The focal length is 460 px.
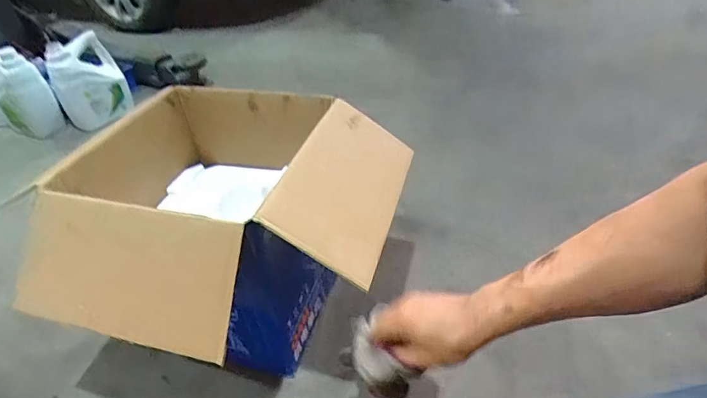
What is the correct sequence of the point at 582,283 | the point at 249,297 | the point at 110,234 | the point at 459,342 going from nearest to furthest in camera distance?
the point at 582,283
the point at 459,342
the point at 110,234
the point at 249,297

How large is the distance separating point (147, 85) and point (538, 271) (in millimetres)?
1733

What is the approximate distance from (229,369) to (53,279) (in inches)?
12.54

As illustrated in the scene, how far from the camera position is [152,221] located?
0.601 metres

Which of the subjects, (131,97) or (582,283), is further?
(131,97)

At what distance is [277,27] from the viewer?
237.8 centimetres

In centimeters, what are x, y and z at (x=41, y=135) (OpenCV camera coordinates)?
(-106.4, -21.5, 155.2)

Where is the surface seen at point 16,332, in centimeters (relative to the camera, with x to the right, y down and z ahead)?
(-69.1, 27.4, 94.0)

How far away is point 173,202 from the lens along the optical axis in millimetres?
936

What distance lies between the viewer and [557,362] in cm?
80.8

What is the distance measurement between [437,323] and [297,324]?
0.379 m

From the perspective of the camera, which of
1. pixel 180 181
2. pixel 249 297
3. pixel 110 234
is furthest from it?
pixel 180 181

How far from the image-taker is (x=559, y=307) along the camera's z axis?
16.80 inches

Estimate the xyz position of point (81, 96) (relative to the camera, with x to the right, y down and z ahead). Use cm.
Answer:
(-91.1, -34.3, 152.3)

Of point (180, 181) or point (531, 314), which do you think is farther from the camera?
point (180, 181)

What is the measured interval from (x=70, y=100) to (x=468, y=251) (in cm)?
138.1

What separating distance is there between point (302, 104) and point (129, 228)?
389 millimetres

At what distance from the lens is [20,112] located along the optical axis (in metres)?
1.506

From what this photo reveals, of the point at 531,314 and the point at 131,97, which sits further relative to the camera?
the point at 131,97

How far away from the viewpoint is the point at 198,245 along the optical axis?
591 millimetres

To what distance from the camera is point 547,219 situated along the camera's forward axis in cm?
99.1

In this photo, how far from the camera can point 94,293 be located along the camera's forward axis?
61.4cm

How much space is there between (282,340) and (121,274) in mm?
277
